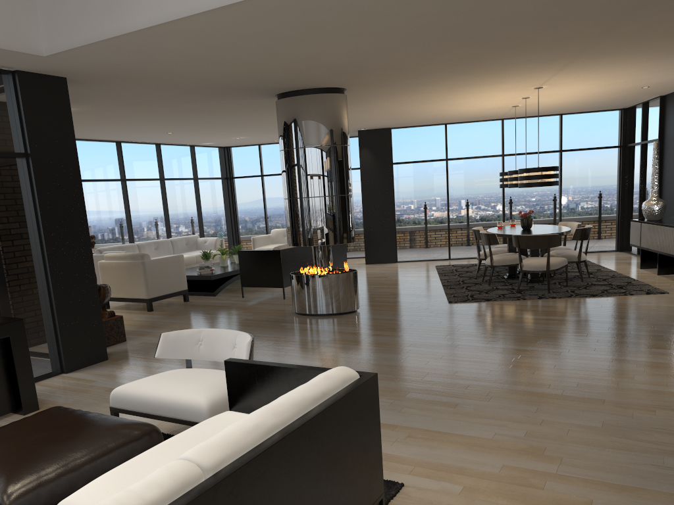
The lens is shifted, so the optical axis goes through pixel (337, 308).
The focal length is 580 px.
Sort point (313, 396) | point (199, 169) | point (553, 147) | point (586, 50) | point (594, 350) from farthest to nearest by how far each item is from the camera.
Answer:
1. point (199, 169)
2. point (553, 147)
3. point (586, 50)
4. point (594, 350)
5. point (313, 396)

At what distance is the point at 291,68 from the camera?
5.65 metres

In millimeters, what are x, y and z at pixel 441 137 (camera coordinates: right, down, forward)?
(2092, -3434, 11654)

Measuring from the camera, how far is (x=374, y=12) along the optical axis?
160 inches

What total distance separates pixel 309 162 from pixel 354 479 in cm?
526

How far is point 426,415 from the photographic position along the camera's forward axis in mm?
3918

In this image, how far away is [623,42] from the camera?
5519mm

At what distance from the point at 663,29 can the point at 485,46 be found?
1.53 m

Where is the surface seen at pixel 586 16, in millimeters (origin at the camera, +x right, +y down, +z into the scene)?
(1954, -2282, 4546)

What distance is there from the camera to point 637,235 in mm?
9352

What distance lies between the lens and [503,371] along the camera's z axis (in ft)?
15.5

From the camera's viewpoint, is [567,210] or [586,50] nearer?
[586,50]

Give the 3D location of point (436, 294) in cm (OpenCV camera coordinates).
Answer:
(141, -19, 828)

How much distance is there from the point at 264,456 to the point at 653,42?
587 centimetres

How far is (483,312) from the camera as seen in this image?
698 centimetres

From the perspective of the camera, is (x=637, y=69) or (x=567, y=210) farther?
(x=567, y=210)

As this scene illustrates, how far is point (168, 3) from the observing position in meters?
3.93

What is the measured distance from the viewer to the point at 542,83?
7.58m

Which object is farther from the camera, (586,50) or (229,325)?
(229,325)

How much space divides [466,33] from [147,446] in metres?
4.08

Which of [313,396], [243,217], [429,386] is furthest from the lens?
[243,217]

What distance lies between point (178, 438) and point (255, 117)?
7.29 metres

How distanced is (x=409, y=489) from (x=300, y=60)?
4078 mm
